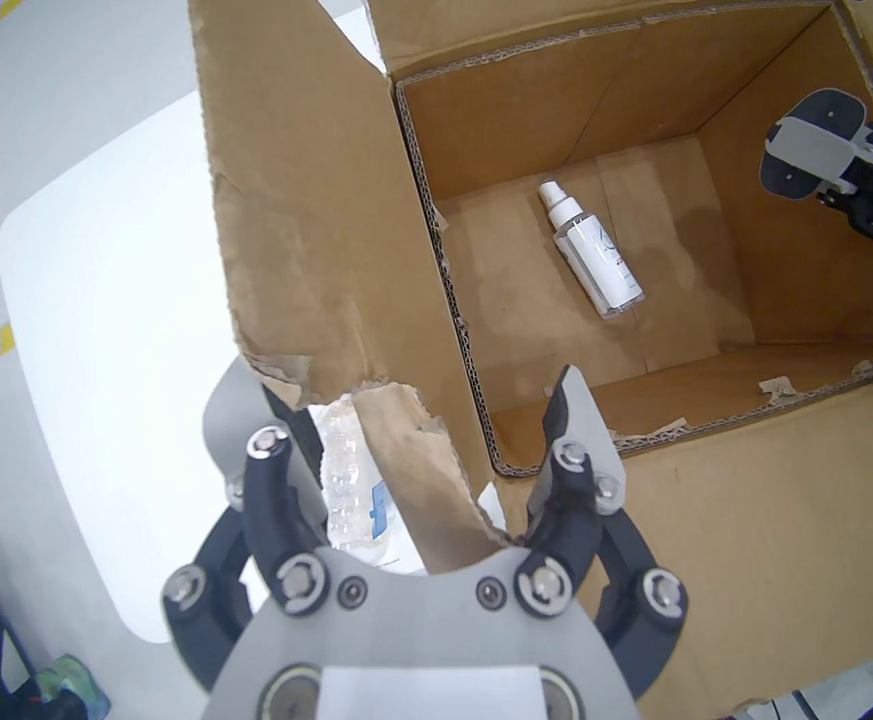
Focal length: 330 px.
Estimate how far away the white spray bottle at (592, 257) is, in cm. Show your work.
Actual size ≈ 15.2 cm
Endpoints: (545, 181), (625, 309)
Size in the image = √((625 − 545)² + (309 − 181)²) = 151 px
Depth = focal length × actual size / size in the image = 330 × 15.2 / 151 = 33.2 cm
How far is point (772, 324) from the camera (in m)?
0.308
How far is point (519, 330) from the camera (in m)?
0.352
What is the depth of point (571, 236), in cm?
31.3
